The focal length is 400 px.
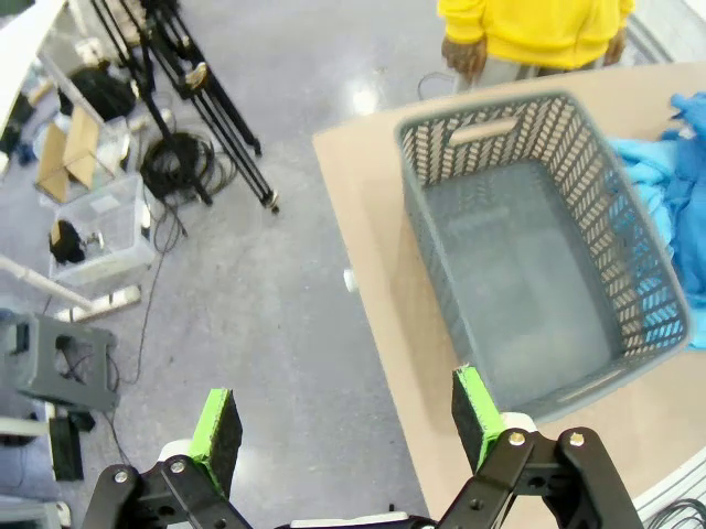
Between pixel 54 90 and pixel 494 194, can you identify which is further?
pixel 54 90

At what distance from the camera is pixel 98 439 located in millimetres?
1285

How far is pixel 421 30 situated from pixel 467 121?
1797mm

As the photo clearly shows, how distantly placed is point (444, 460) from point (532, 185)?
0.35 m

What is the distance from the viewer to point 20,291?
163.1 centimetres

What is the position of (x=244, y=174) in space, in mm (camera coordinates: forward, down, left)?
(1293, -313, 367)

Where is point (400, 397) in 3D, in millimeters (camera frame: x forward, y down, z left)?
(409, 139, -51)

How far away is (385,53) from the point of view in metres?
1.76

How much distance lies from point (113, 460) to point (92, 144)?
4.650 ft

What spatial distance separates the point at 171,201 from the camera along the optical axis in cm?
161.7

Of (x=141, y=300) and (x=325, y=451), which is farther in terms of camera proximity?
(x=141, y=300)

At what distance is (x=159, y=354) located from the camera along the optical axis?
1.38 meters

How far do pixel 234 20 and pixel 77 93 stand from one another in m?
1.07

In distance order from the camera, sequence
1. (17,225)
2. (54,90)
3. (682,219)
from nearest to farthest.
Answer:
(682,219) → (17,225) → (54,90)

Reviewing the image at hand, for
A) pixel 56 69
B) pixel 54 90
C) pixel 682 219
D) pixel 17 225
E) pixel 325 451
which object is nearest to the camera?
pixel 682 219

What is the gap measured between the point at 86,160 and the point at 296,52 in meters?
1.16

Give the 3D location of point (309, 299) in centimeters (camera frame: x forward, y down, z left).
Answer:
(138.7, 11.2, 15.2)

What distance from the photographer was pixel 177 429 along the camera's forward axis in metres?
1.28

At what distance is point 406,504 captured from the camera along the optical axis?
1.11 metres

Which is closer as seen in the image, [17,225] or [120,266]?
[120,266]

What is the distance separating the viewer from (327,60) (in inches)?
70.46

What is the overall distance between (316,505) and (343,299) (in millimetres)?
713

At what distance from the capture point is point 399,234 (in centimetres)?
47.3
